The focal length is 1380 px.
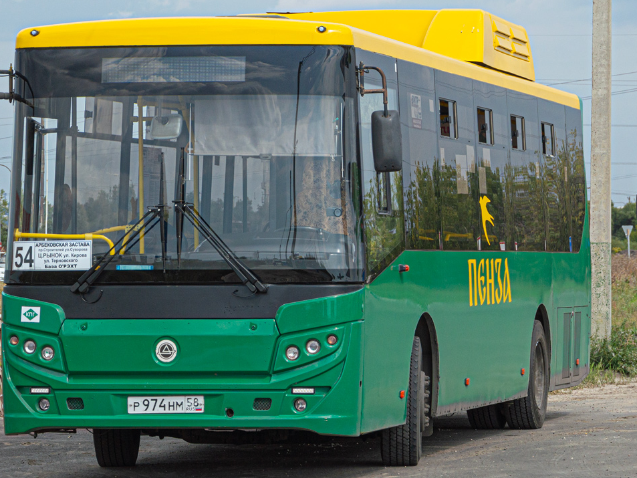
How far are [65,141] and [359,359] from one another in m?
2.54

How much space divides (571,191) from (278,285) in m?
6.91

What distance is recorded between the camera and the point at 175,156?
9.48 meters

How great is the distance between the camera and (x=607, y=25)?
20205mm

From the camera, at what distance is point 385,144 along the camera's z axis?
935cm

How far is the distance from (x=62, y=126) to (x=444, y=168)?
3.30m

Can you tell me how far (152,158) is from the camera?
951 centimetres

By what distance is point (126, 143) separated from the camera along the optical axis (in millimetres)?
9601

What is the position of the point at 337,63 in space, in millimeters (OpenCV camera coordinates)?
(135, -1223, 9630)

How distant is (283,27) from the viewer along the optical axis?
9.69 metres

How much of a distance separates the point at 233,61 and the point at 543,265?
5.53 meters

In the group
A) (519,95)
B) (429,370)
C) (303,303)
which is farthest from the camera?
(519,95)

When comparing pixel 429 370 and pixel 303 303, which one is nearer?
pixel 303 303

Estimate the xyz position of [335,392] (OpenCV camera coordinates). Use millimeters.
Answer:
(117, 1035, 9335)

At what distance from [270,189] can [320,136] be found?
0.51 meters

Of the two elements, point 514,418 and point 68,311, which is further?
point 514,418

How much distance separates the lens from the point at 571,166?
15.5m

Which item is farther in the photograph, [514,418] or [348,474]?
[514,418]

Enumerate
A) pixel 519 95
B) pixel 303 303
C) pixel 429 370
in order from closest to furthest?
pixel 303 303
pixel 429 370
pixel 519 95

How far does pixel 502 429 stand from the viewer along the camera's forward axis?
46.2 feet

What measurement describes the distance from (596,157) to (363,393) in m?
11.4

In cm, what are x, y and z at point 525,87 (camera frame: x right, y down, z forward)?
(212, -156, 1409)

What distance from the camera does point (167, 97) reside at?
962cm
